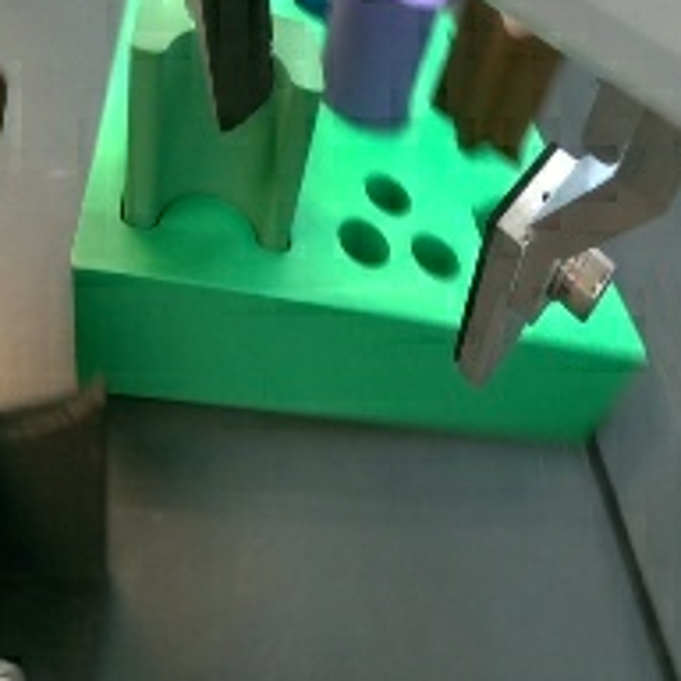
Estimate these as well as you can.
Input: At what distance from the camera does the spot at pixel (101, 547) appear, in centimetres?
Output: 16.2
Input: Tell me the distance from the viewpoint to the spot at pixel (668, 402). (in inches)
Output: 10.0
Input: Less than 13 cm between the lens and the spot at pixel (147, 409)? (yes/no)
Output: no
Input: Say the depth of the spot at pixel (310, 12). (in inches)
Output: 12.3
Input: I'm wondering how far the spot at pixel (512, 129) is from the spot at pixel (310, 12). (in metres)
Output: 0.126
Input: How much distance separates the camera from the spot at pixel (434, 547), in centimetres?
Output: 21.9
